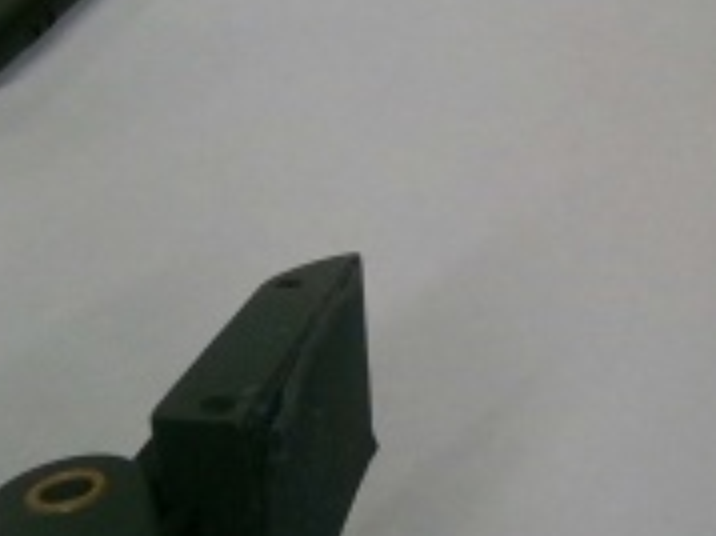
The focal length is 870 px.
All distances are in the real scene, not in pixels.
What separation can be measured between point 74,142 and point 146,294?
0.117 feet

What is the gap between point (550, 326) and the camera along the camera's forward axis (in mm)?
177

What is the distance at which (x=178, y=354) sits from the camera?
0.533 ft

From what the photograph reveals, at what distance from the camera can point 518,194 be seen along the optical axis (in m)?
0.192

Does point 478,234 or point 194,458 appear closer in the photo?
point 194,458

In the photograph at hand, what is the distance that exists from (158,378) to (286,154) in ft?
0.179

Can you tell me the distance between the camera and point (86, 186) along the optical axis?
0.177 metres

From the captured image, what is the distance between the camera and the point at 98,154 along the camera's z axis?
181 millimetres

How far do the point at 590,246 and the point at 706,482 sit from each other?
2.25 inches

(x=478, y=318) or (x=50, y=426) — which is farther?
(x=478, y=318)

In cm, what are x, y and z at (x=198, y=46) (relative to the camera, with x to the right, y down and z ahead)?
(-3.3, -4.7, 19.8)

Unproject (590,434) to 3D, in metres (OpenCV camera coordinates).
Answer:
(0.046, 0.033, 0.165)

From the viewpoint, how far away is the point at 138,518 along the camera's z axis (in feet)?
0.232

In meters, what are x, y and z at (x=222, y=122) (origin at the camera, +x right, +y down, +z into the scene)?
(-0.027, -0.030, 0.189)

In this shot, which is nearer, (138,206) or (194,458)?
(194,458)

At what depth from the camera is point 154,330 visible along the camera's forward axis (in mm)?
164

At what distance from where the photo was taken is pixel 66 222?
0.565ft

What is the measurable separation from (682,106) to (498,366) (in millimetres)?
94

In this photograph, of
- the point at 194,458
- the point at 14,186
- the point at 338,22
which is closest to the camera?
the point at 194,458

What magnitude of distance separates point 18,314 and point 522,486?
0.093 m

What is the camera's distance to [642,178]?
0.658ft

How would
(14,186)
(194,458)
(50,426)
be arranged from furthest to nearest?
1. (14,186)
2. (50,426)
3. (194,458)

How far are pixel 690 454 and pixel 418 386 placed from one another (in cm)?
5.8
